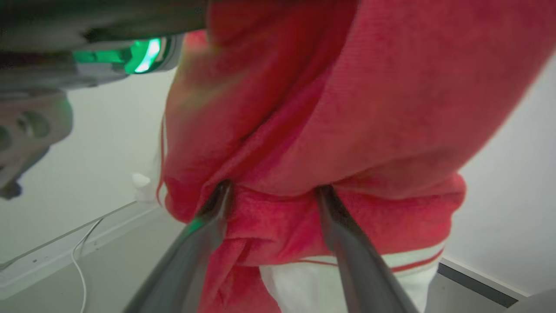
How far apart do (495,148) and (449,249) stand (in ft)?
1.011

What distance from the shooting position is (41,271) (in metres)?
0.432

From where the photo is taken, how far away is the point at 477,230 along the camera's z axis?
1.689ft

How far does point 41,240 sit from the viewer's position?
17.95 inches

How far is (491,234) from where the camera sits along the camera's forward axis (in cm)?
49.4

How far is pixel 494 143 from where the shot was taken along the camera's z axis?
429mm

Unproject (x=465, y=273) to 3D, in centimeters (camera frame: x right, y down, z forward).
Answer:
(53.2, 28.0, 56.4)

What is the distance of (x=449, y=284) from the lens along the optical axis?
57.7cm

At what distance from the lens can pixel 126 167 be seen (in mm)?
573

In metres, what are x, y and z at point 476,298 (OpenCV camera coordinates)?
(0.543, 0.336, 0.534)

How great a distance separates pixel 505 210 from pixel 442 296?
279 mm

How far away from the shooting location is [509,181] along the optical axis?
43.4cm

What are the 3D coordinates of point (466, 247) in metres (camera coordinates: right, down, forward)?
(0.516, 0.199, 0.547)

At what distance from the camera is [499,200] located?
0.459 m
